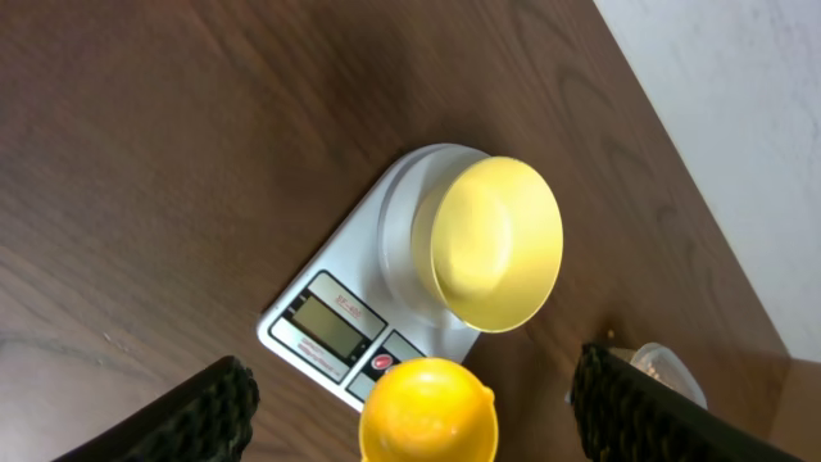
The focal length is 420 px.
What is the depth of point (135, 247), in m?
0.243
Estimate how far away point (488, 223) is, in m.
0.332
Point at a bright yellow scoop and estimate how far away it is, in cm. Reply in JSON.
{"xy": [429, 412], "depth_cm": 20.0}
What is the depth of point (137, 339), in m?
0.245
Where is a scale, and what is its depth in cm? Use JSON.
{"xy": [354, 320], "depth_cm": 29.7}
